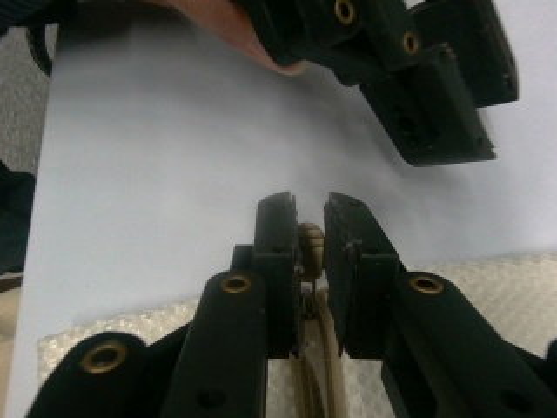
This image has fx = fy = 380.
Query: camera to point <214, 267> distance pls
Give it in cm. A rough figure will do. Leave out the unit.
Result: 13
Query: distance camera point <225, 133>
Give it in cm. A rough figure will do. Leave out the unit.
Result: 15
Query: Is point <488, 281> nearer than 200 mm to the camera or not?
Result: yes
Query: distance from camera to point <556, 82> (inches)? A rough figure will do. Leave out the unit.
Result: 7
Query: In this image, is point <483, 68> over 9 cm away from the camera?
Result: yes
